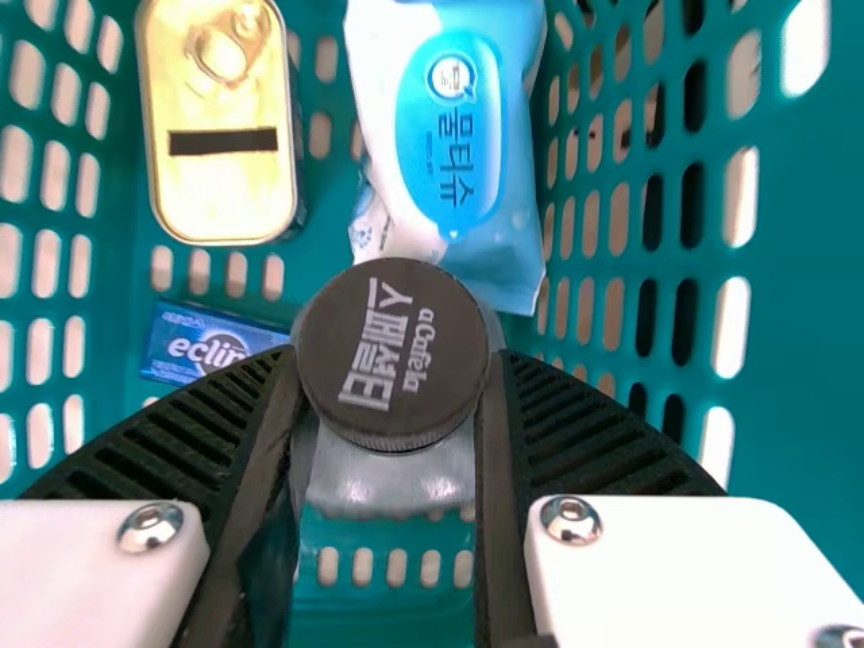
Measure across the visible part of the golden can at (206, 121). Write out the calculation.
Physical size ~ 5.9 cm
Endpoints: (145, 127), (298, 113)
Size in the image = sqrt((298 - 145)**2 + (127 - 113)**2) = 154 px
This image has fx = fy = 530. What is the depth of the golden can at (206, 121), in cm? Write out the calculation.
Depth = focal length * physical size / size in the image = 530 * 5.9 / 154 = 20.3 cm
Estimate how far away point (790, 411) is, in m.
0.12
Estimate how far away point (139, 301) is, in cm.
25.5
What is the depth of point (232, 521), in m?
0.07
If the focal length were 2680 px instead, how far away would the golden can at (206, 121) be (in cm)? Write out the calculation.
Depth = focal length * physical size / size in the image = 2680 * 5.9 / 154 = 102.7 cm
